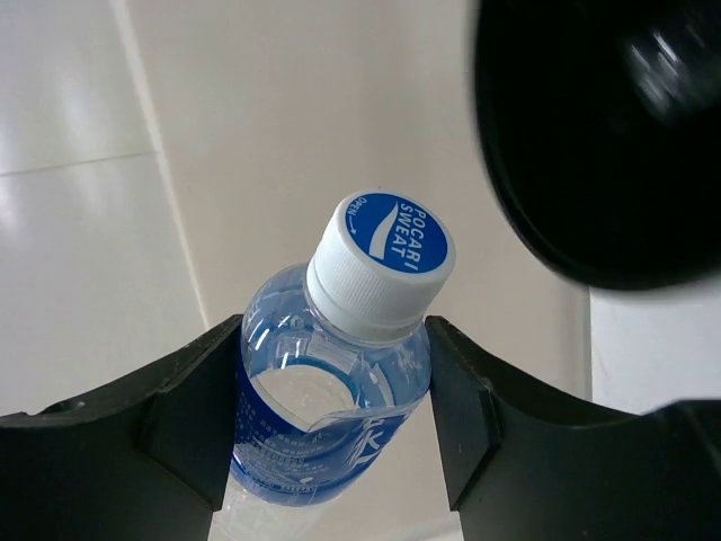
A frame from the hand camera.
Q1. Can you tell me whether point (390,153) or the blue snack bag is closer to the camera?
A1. Not visible

Q2. Calculate the distance from point (268,302) to point (17,317). No need to be exact.
A2. 56cm

Q3. Find the bottle and give the pixel.
A3. (338,372)

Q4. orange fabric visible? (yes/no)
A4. No

